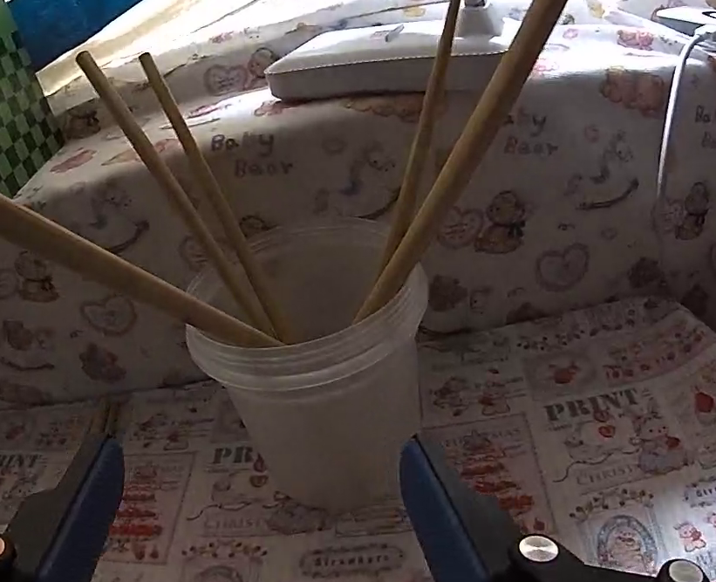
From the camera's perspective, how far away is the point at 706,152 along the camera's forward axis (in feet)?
0.86

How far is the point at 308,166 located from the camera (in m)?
0.25

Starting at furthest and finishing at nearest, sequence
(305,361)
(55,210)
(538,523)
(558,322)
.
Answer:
(558,322), (55,210), (538,523), (305,361)

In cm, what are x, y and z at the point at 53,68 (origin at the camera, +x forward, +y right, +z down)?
(31.1, -20.8, -16.1)

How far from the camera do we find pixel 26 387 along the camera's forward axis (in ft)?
1.03

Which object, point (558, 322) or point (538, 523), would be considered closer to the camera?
point (538, 523)

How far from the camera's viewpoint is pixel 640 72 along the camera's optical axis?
0.24 m

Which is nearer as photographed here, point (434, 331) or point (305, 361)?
point (305, 361)

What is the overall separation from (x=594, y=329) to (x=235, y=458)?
217 mm

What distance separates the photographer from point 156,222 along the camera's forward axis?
0.26 m

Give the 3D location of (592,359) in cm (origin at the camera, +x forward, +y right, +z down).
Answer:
(28.0, 13.3, 3.7)

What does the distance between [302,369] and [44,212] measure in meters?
0.18

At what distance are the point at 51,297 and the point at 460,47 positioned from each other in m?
0.26

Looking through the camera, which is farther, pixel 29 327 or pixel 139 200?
pixel 29 327

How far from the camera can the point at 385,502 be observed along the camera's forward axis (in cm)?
23.3

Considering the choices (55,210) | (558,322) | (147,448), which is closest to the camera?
(55,210)

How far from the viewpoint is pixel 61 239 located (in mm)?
96

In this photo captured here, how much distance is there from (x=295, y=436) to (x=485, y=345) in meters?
0.14

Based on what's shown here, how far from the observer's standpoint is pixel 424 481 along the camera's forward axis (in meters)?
0.10

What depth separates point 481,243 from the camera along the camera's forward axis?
284 mm

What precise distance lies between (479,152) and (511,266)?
161 millimetres

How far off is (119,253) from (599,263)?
0.900ft

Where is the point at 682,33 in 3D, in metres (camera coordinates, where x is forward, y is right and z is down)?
(0.256, 0.206, -0.153)
